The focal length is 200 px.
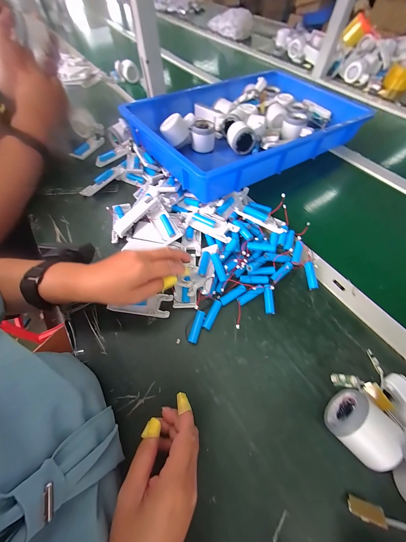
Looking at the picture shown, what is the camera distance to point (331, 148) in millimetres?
504

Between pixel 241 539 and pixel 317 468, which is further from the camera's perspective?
pixel 317 468

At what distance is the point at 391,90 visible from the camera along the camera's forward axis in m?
0.715

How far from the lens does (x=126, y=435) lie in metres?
0.248

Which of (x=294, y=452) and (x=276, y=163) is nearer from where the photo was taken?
(x=294, y=452)

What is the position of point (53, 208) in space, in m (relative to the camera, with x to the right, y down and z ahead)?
(-0.343, -0.143, 0.449)

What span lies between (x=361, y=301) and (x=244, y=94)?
0.599 meters

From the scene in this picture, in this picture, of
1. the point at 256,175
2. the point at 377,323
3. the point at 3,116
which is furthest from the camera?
the point at 3,116

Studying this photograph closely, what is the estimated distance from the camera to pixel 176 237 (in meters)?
0.377

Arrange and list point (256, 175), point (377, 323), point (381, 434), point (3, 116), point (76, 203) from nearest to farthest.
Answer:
1. point (381, 434)
2. point (377, 323)
3. point (256, 175)
4. point (76, 203)
5. point (3, 116)

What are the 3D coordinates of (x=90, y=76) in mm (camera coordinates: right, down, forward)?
(-442, -764, 768)

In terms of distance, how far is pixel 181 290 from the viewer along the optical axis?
0.339 m

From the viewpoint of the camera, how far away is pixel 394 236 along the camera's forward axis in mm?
505

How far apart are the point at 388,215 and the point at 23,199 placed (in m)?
0.898

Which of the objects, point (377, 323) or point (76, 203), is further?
point (76, 203)

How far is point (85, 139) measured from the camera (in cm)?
57.2

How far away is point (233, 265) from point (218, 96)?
540 mm

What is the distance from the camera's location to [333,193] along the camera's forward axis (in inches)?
21.63

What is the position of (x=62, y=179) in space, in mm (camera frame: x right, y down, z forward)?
(-354, -229, 490)

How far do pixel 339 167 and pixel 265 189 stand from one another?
0.192m

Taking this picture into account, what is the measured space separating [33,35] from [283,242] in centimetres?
73.6

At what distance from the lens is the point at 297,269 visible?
373mm

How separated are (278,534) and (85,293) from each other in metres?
0.350
